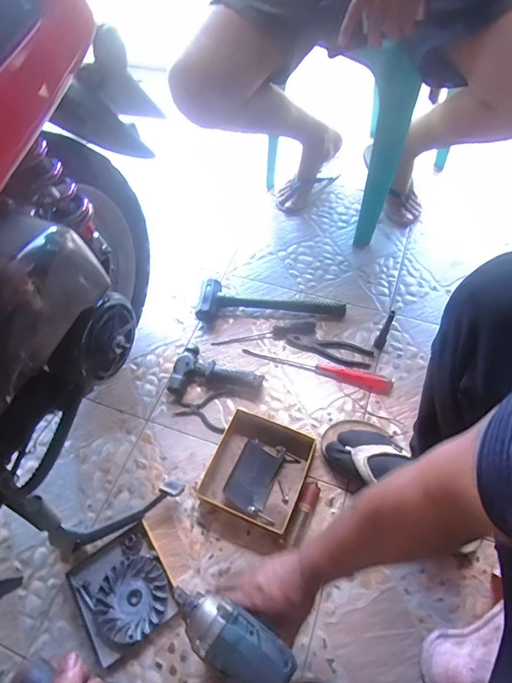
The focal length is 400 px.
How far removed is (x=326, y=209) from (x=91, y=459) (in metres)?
0.870

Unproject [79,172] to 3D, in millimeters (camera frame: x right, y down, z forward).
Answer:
(-286, -274, 655)

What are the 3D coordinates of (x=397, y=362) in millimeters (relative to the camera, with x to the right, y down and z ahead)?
(297, 43, 849)

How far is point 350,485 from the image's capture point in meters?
0.719

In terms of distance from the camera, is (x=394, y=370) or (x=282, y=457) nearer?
(x=282, y=457)

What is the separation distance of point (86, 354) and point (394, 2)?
65.8cm

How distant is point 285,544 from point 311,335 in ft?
1.377

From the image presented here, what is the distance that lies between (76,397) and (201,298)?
38.2 cm

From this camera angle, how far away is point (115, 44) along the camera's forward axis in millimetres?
467

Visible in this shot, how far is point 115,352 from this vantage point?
0.570 m

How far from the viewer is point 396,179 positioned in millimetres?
1018

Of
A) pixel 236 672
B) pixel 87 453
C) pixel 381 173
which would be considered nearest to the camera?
pixel 236 672

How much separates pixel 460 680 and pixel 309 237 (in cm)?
91.2

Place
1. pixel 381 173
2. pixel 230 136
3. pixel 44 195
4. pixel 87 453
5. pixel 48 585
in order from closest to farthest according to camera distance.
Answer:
pixel 44 195, pixel 48 585, pixel 87 453, pixel 381 173, pixel 230 136

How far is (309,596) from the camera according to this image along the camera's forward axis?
479 mm

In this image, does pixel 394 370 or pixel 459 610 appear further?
pixel 394 370

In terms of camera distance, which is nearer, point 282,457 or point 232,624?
point 232,624

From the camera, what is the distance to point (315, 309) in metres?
0.937

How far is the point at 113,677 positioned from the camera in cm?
59.6

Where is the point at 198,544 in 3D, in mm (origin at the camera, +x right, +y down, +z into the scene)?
(-98, 345, 688)

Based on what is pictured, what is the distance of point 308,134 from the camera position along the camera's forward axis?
1.019 meters

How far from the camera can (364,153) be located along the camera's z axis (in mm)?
1112

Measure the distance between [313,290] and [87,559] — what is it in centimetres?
71.1
